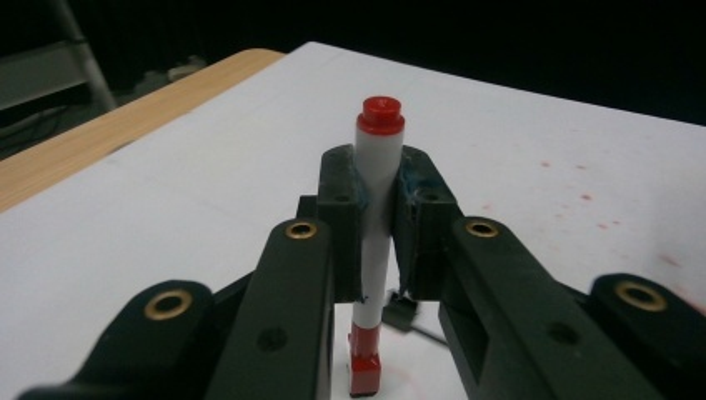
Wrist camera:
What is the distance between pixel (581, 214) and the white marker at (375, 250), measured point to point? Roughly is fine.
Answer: The 3D distance between pixel (581, 214) and the white marker at (375, 250) comes to 19 centimeters.
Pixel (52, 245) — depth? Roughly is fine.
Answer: The photo places pixel (52, 245) at a depth of 20 centimeters.
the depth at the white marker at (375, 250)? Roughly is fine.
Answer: From the lens, the white marker at (375, 250) is about 11 centimeters away.
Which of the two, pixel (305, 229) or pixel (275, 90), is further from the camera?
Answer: In terms of distance to the camera, between pixel (305, 229) and pixel (275, 90) the larger belongs to pixel (275, 90).
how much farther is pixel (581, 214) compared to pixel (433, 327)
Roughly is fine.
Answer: The front-to-back separation from pixel (433, 327) back to pixel (581, 214) is 6 centimeters.
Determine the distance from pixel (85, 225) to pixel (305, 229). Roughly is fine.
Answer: The 3D distance between pixel (85, 225) and pixel (305, 229) comes to 21 centimeters.
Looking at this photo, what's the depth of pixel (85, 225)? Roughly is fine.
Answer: Pixel (85, 225) lies at roughly 22 centimeters from the camera.
